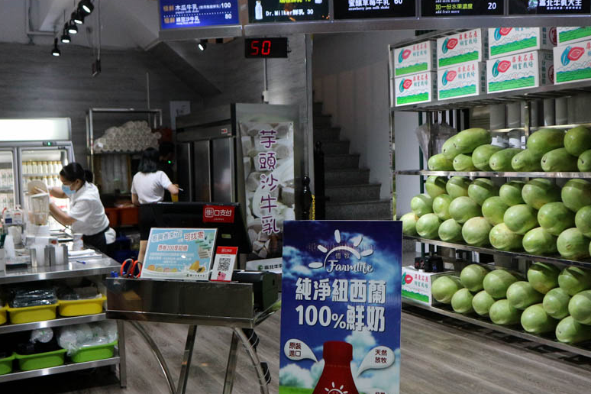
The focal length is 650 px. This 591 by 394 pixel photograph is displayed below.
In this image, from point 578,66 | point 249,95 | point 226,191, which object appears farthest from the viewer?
point 249,95

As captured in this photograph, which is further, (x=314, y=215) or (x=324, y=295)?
(x=314, y=215)

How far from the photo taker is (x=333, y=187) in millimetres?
8939

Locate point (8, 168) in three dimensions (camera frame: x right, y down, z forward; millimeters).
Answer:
(-3845, -385, 9033)

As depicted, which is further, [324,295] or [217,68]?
[217,68]

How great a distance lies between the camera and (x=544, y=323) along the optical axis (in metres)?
4.49

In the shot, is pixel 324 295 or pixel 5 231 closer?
pixel 324 295

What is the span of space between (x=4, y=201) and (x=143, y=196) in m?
2.42

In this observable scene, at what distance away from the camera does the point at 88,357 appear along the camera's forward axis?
14.2 ft

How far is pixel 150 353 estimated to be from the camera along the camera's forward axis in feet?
16.7

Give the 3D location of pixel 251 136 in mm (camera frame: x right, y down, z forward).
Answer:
(-509, -715, 7688)

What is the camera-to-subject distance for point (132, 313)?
2.80 metres

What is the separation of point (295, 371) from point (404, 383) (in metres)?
1.93

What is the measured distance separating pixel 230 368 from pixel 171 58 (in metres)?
7.92

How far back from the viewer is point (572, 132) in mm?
4305

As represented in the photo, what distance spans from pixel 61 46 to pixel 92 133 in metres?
1.42

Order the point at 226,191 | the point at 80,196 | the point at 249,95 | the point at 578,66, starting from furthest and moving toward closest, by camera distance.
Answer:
the point at 249,95
the point at 226,191
the point at 80,196
the point at 578,66

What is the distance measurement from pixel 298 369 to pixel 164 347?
310cm

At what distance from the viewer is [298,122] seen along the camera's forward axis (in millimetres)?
7934

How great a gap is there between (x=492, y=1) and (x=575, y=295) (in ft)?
7.25

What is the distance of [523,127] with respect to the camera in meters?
5.13

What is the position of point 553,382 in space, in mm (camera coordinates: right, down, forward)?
(1632, 1173, 3987)

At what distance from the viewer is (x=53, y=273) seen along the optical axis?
168 inches
